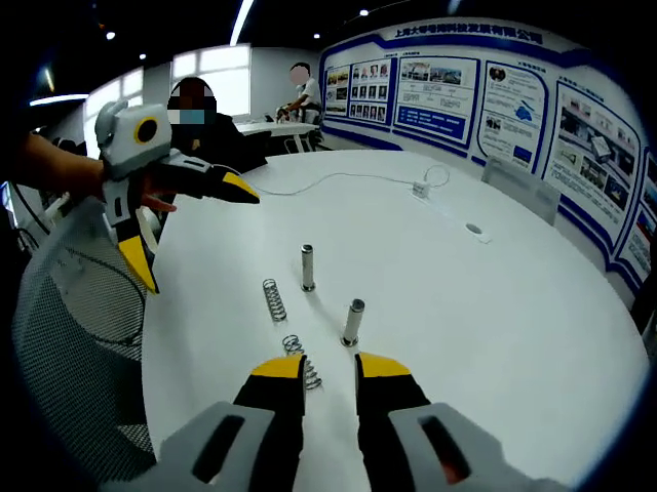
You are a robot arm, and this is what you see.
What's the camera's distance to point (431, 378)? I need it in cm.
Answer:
16.2 cm
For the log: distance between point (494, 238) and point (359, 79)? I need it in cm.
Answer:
357.2 cm
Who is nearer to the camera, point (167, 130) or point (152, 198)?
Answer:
point (167, 130)
